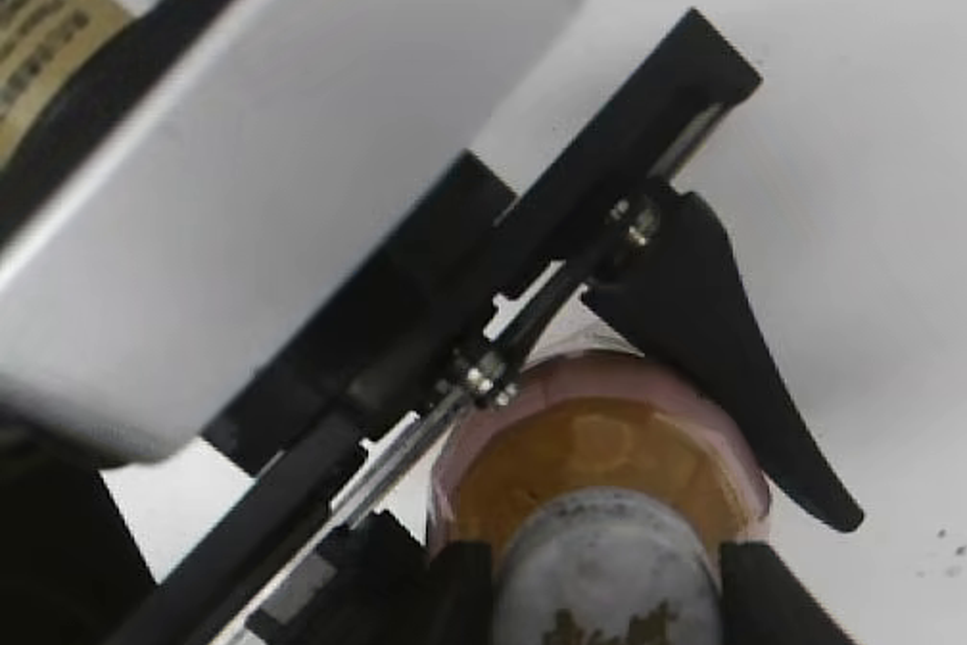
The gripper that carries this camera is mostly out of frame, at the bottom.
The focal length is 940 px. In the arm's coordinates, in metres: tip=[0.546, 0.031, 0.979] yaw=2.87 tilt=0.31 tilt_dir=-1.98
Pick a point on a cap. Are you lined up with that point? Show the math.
Cap: pixel (605, 638)
Where the gripper would land: (609, 617)
Gap right in the image ≈ -0.001 m
Gap up in the image ≈ 0.002 m
Image right, in the arm's axes = (cos(yaw), sin(yaw)) = (cos(2.87), sin(2.87)) = (-0.963, 0.268)
Image up, in the arm's axes = (-sin(yaw), cos(yaw)) = (-0.268, -0.963)
Move = gap right · image right + gap up · image up = -0.001 · (-0.963, 0.268) + 0.002 · (-0.268, -0.963) = (0.000, -0.002) m
New position = tip + move = (0.546, 0.031) + (0.000, -0.002) = (0.546, 0.029) m
Distance to move = √(0.000² + (-0.002)²) = 0.002 m
Lined up (within 0.02 m)? 0.002 < 0.02, so yes
